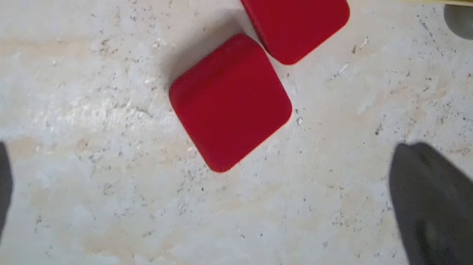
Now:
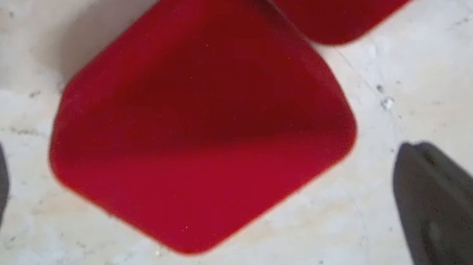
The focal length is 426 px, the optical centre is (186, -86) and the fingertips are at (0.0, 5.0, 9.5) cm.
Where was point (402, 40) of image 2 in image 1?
[305, 85]
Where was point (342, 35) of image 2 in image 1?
[290, 61]
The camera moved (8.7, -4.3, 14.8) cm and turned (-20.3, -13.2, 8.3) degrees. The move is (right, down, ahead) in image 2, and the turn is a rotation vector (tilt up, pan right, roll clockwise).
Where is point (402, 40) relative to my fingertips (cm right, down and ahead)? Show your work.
Match in image 1: (305, 85)
Lens distortion: small, but non-square pixels can throw off triangulation
Depth: about 11.8 cm
Right of the camera: about 6.0 cm
Down from the camera: about 3.2 cm
Offset = (right, down, depth) - fingertips = (6.0, 3.2, 11.8) - (0.0, 5.0, 9.5) = (6.0, -1.8, 2.3) cm
Would the fingertips close on that exact spot? no
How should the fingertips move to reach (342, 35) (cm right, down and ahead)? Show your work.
Match in image 1: (290, 61)
Lens distortion: small, but non-square pixels can throw off triangulation
Depth: about 8.7 cm
Right of the camera: about 3.2 cm
Down from the camera: about 2.3 cm
Offset = (right, down, depth) - fingertips = (3.2, 2.3, 8.7) - (0.0, 5.0, 9.5) = (3.2, -2.7, -0.8) cm
Would the fingertips close on that exact spot? no
